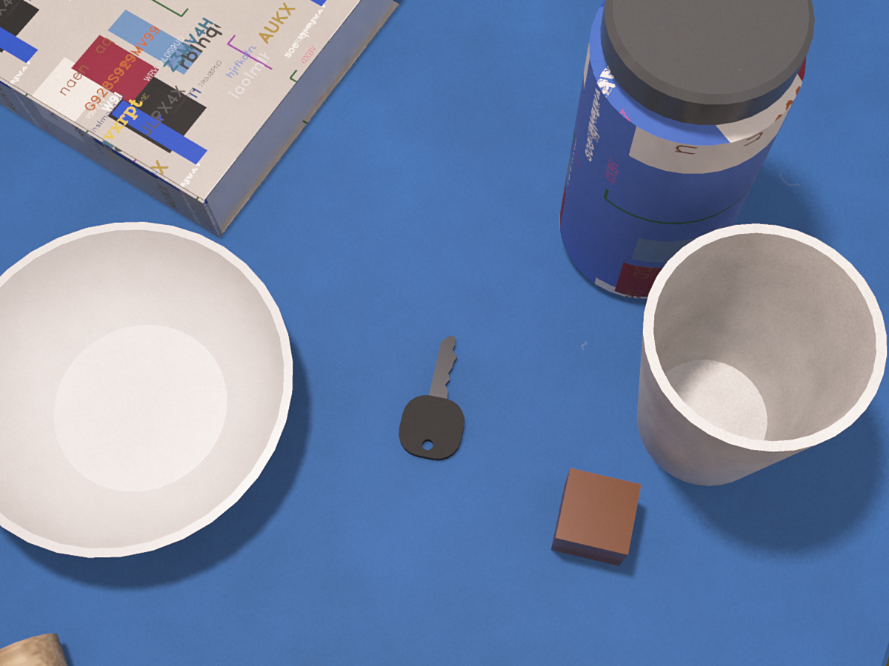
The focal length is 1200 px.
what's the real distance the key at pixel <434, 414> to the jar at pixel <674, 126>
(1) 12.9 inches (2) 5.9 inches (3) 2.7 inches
2
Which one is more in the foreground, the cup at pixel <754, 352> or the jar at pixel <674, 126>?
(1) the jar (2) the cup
1
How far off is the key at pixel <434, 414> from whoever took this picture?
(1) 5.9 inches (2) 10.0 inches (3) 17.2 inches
3
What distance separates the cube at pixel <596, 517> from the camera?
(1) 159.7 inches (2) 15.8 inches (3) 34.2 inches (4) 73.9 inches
2
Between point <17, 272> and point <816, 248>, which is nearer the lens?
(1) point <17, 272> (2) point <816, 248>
2
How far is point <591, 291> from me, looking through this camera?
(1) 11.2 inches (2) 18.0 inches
2
